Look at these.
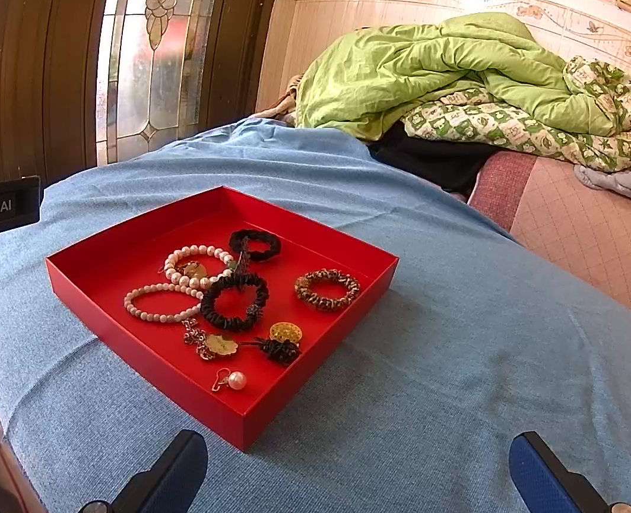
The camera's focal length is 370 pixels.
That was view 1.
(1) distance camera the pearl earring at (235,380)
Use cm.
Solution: 22.1 cm
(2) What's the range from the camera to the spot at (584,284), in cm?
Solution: 49.9 cm
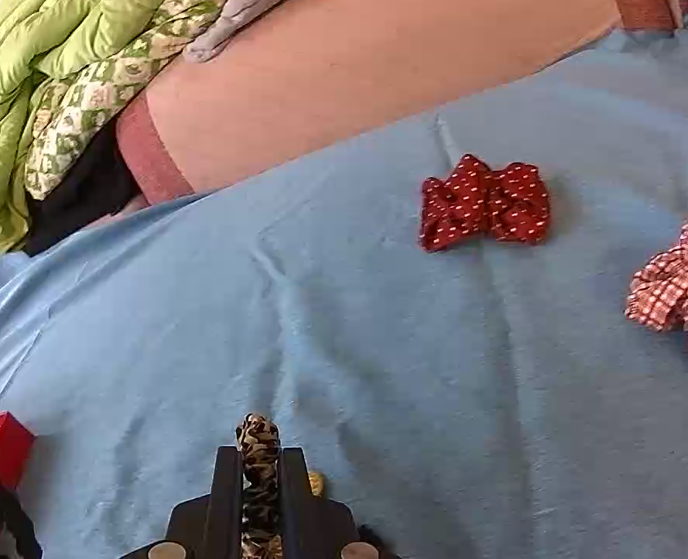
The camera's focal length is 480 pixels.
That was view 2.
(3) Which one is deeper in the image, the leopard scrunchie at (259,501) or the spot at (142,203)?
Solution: The spot at (142,203)
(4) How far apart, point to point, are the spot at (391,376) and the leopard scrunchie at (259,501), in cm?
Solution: 15.2 cm
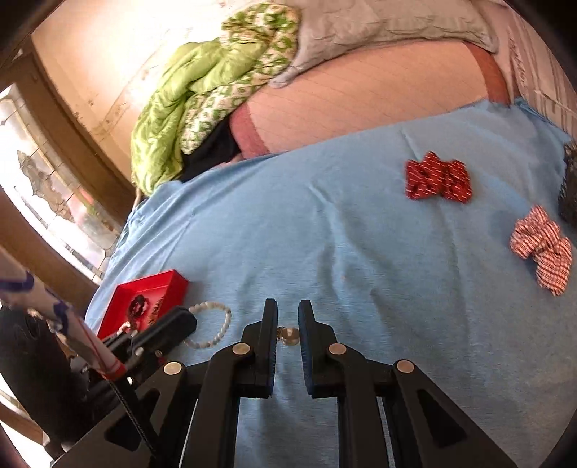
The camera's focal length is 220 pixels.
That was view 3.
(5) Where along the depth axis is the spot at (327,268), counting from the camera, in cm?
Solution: 24.5 cm
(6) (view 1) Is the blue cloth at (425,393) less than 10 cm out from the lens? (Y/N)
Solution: N
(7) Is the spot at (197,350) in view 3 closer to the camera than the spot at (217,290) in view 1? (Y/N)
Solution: Y
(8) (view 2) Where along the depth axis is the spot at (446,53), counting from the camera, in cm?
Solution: 51.8 cm
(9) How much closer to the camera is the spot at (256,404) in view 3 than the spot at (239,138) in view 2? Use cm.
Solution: 41.8 cm
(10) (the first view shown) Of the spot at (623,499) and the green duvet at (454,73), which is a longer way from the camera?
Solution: The green duvet at (454,73)
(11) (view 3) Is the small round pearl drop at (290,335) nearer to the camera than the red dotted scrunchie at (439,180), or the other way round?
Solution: The small round pearl drop
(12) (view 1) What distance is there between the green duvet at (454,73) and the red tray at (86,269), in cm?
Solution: 78.2 cm
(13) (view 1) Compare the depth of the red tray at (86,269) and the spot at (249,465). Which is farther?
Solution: The red tray at (86,269)
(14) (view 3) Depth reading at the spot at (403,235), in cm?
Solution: 22.2 cm
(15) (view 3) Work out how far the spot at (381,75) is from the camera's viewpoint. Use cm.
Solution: 35.3 cm
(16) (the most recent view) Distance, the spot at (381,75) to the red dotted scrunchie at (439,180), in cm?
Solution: 35.4 cm
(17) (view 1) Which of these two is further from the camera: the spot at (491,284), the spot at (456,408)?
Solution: The spot at (491,284)
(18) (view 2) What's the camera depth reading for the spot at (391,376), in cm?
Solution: 25.3 cm
